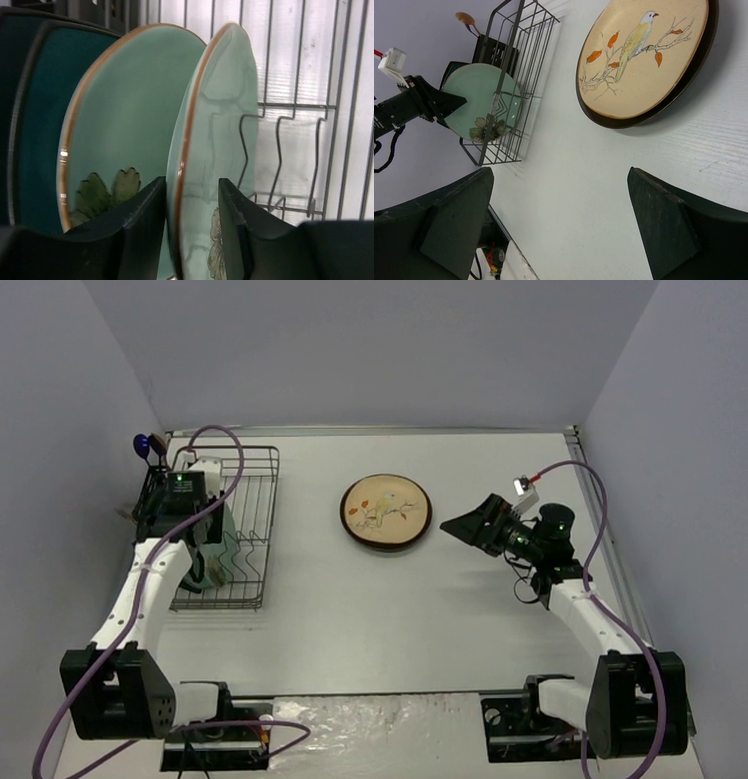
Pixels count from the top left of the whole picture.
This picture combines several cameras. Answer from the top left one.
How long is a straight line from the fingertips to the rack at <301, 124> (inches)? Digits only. 6.9
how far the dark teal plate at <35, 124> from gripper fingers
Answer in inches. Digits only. 3.6
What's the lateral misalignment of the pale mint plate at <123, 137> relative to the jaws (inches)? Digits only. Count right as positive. -1.7
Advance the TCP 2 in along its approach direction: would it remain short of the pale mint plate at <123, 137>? No
